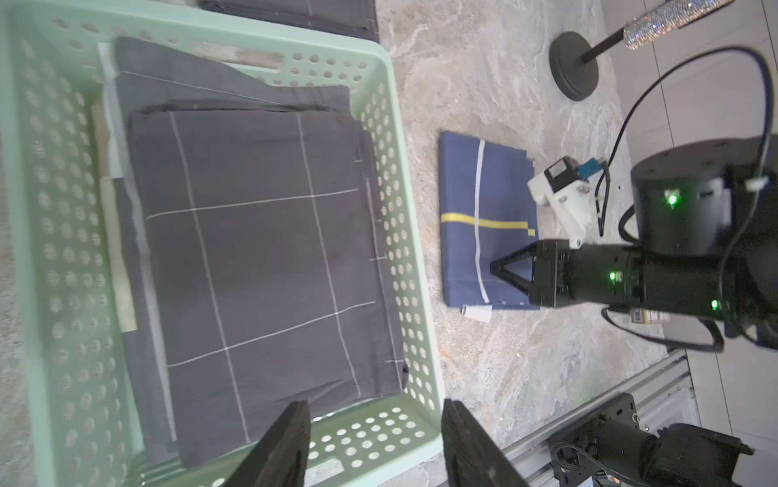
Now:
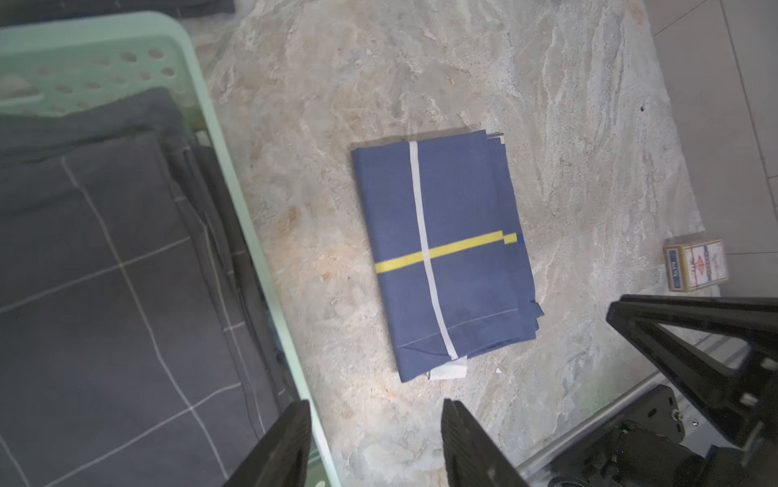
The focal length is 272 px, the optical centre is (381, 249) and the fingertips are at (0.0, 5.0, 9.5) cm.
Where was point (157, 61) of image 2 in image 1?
[358, 70]
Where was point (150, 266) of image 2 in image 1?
[331, 201]
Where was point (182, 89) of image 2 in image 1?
[353, 90]
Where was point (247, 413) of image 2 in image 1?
[381, 323]
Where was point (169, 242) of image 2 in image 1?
[345, 189]
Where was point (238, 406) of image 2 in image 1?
[370, 319]
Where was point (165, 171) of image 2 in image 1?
[357, 141]
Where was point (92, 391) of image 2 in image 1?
[279, 282]
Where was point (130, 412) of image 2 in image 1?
[299, 305]
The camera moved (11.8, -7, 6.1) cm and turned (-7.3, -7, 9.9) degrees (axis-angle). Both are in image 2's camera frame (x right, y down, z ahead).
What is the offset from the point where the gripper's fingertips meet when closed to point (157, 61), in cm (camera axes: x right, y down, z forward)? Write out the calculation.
Match in image 1: (358, 70)
Lens distortion: small
Corrected for the turn = (358, 70) rotated by (7.3, 7, -9.9) degrees = (354, 22)
Disparity in x = 354 − 157 = 197 px
Pixels from centre = 354 − 381 = -27 px
Depth = (focal length × move right − pixels from centre × move ahead) / disparity = (272 × 11.8 − (-27) × 6.1) / 197 = (3209.6 − (-164.7)) / 197 = 3374.3 / 197 = 17.1 cm
Right of the camera ≈ -14.1 cm
Down from the camera ≈ -11.1 cm
Offset = (right, down, depth) − fingertips = (-14.1, -11.1, 17.1) − (0.0, 5.0, 9.5) = (-14.1, -16.1, 7.6) cm
Would the fingertips close on that exact spot? no
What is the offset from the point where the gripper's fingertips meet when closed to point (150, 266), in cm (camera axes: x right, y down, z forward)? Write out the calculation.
Match in image 1: (331, 201)
Lens distortion: small
Corrected for the turn = (331, 201) rotated by (7.3, 7, -9.9) degrees = (353, 172)
Disparity in x = 353 − 150 = 203 px
Pixels from centre = 353 − 381 = -28 px
Depth = (focal length × move right − pixels from centre × move ahead) / disparity = (272 × 11.8 − (-28) × 6.1) / 203 = (3209.6 − (-170.8)) / 203 = 3380.4 / 203 = 16.7 cm
Right of the camera = (x − centre x) × depth / focal length = (150 − 381) × 16.7 / 272 = -14.2 cm
Down from the camera = (y − centre y) × depth / focal length = (266 − 249) × 16.7 / 272 = 1.0 cm
Offset = (right, down, depth) − fingertips = (-14.2, 1.0, 16.7) − (0.0, 5.0, 9.5) = (-14.2, -4.0, 7.2) cm
Would the fingertips close on that exact spot? no
